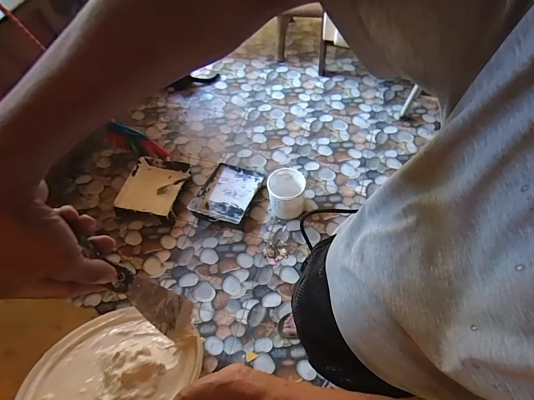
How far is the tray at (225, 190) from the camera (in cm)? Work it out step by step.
Opposite edges: (241, 167), (211, 219)
Physical size ≈ 32.3 cm
Size in pixels = sqrt((241 - 211)^2 + (219 - 167)^2) = 60 px
Focal length ≈ 300 px
Depth = focal length * physical size / size in pixels = 300 * 32.3 / 60 = 161.5 cm
